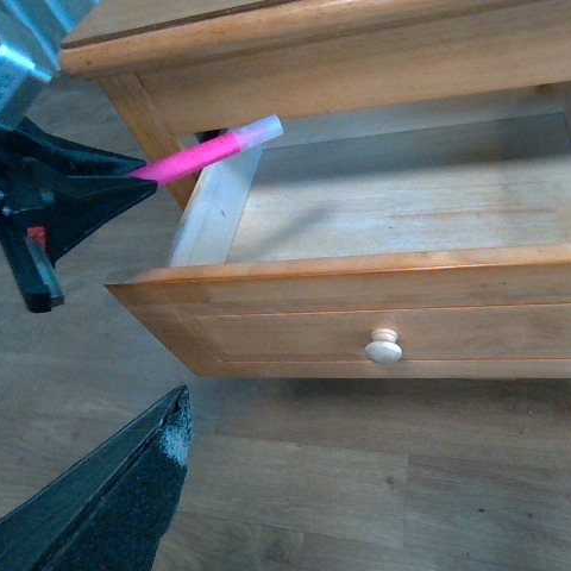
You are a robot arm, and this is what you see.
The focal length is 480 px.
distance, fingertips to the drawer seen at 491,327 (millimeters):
225
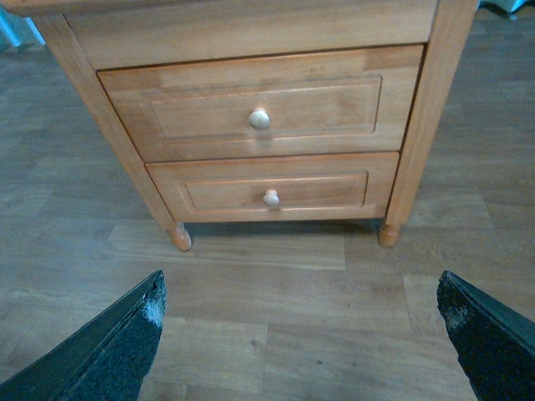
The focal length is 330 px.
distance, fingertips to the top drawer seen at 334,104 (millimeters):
344
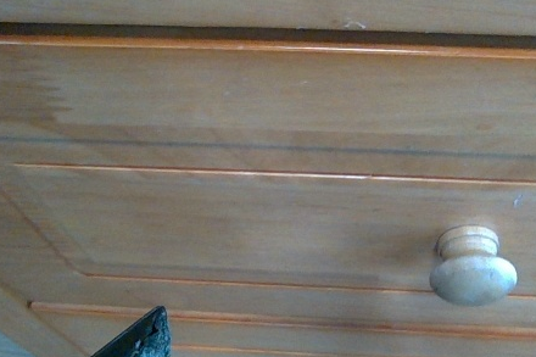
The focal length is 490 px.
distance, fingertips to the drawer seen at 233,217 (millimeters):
62
